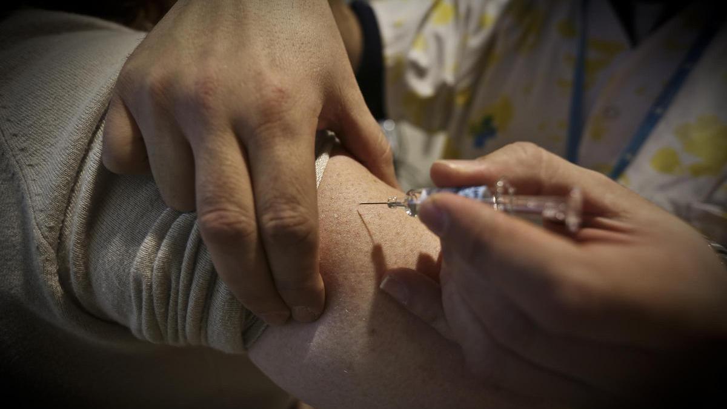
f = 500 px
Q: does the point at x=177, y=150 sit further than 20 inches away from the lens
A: nope
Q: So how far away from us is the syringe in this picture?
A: Roughly 10 inches.
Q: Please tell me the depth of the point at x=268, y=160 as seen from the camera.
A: 10 inches or so.
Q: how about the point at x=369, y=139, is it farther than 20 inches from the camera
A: nope
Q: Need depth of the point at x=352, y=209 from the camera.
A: Roughly 12 inches.
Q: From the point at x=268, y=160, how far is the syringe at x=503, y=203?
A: approx 5 inches
